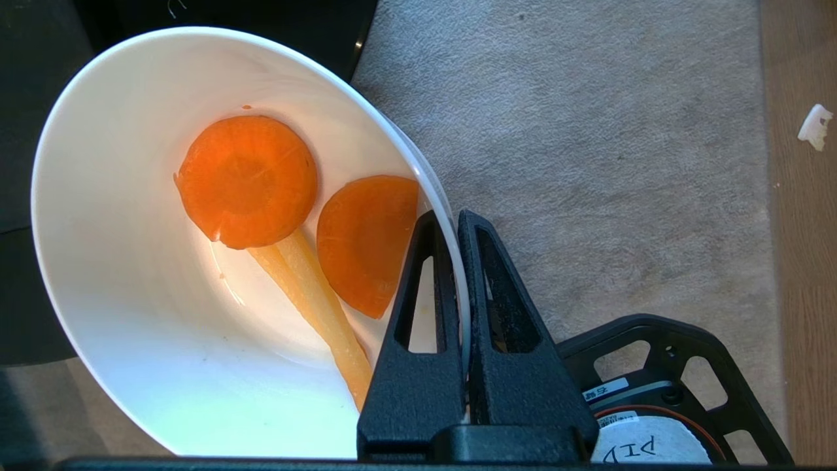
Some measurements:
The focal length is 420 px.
Measured across, the round carrot slice at (245, 178) comes to 4.1 cm.
As the crow flies, the round carrot slice at (245, 178) to the plain round white deep-sided bowl at (204, 354) is 6.5 cm.
